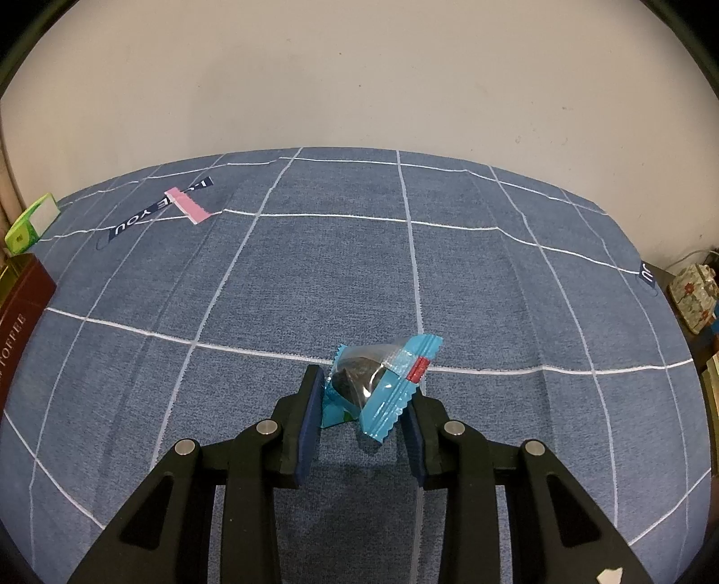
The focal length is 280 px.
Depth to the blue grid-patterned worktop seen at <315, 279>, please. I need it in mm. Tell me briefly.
It's 170 mm away.
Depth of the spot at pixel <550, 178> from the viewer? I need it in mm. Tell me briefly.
I'd estimate 304 mm.
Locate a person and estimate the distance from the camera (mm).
I don't see any person in this image.
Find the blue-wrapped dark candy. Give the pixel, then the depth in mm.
<373, 382>, 95 mm
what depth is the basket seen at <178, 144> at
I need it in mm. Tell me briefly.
I can't see the basket here.
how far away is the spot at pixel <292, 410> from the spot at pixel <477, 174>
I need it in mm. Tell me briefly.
About 327 mm.
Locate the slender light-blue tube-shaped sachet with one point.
I can't answer that: there isn't a slender light-blue tube-shaped sachet in the photo.
